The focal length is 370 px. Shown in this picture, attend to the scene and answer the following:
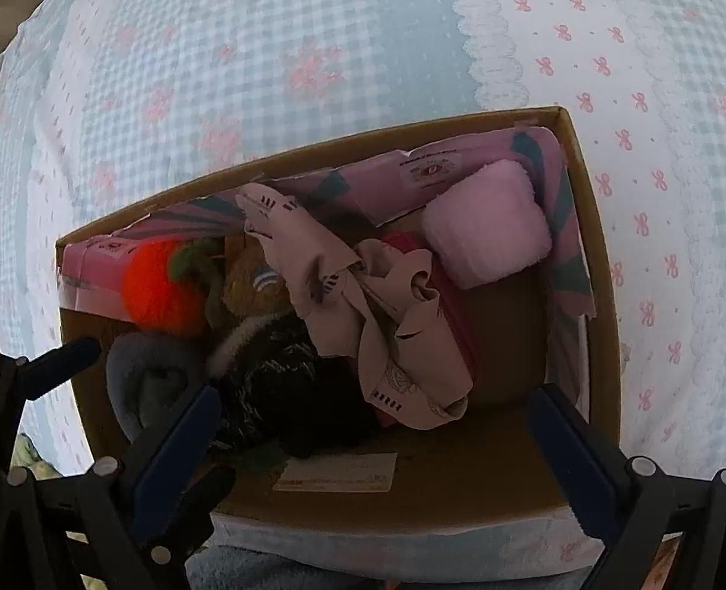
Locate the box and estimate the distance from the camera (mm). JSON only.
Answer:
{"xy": [460, 479], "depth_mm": 156}

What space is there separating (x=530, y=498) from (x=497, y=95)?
234 mm

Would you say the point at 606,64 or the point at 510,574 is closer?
the point at 606,64

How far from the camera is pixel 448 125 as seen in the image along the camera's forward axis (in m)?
0.130

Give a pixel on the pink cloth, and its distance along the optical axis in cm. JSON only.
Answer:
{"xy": [400, 330], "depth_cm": 16.5}

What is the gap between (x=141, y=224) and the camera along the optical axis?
184 millimetres

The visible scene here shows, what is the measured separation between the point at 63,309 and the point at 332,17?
292 mm

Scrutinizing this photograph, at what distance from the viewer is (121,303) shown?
0.224m

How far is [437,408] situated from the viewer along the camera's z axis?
6.89 inches

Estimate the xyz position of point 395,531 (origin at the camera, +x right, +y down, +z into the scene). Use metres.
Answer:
(0.014, 0.103, 0.135)

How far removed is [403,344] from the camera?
16.7 centimetres

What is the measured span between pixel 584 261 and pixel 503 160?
0.202 feet

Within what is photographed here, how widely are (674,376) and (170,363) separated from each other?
1.117ft

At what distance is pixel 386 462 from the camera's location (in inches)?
7.25

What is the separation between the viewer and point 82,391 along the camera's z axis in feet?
0.618

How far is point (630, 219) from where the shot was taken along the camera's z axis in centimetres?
18.9

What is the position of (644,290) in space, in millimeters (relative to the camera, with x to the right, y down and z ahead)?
(185, -1, 190)

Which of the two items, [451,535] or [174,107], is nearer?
[451,535]
